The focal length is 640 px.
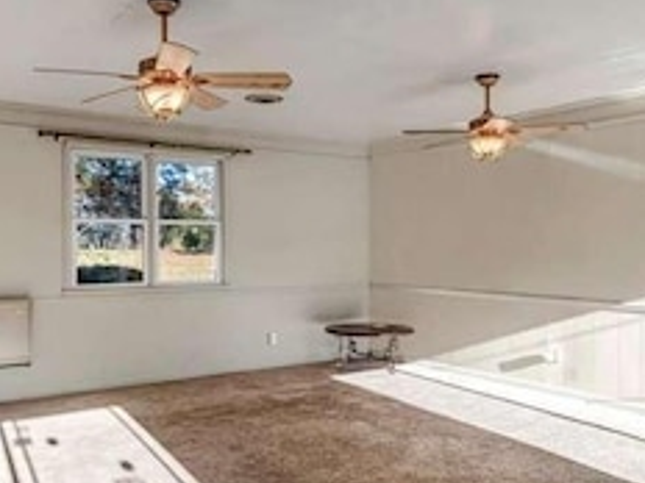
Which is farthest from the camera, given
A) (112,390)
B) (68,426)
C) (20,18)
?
(112,390)

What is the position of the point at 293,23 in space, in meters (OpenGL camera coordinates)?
(-0.19, 1.22, -3.57)

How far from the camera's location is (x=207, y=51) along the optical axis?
13.1ft

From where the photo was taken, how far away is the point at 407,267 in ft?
25.1

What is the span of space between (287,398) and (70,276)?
228cm

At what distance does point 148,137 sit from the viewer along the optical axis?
613cm

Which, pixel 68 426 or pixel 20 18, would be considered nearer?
pixel 20 18

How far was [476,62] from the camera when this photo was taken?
4474mm

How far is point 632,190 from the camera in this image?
559cm

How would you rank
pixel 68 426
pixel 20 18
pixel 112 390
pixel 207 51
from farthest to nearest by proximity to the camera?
pixel 112 390
pixel 68 426
pixel 207 51
pixel 20 18

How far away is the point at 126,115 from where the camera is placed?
5876 millimetres

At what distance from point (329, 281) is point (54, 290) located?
3.32m

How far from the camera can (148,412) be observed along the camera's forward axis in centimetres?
517

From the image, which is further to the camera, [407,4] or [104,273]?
[104,273]

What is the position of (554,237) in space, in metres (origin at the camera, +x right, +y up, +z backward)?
(2.08, 0.05, -6.17)

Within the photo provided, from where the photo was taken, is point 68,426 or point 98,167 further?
point 98,167

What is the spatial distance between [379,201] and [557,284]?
2.50 meters

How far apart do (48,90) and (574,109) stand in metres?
4.51

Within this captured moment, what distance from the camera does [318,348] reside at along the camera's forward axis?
7682mm

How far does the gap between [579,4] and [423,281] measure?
434 cm

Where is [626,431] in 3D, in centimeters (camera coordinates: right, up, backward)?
(213, -136, -487)

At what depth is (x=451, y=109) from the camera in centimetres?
603

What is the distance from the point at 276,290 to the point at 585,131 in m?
3.51
